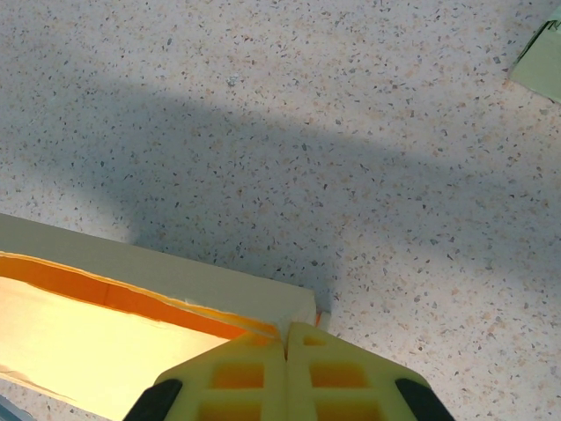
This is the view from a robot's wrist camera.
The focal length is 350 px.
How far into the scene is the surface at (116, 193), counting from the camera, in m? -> Roughly 0.255m from the viewpoint.
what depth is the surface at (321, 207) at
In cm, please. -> Somewhere near 21.7cm.
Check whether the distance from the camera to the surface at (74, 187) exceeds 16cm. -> yes
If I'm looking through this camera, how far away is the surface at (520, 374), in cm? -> Somewhere near 18.0cm.
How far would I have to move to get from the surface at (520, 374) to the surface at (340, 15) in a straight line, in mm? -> roughly 239mm
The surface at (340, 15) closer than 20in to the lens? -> yes
